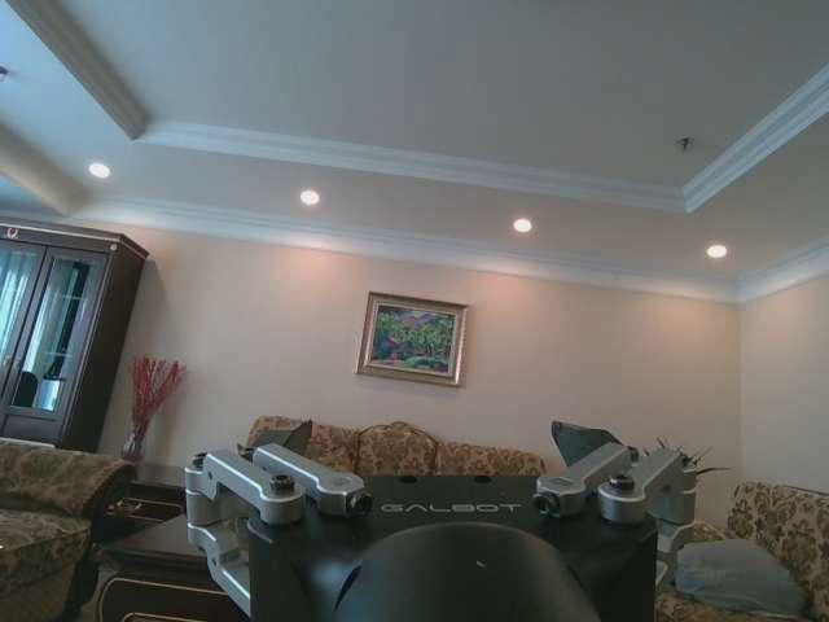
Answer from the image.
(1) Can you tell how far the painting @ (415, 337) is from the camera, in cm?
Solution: 395.4
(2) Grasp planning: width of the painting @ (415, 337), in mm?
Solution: 784
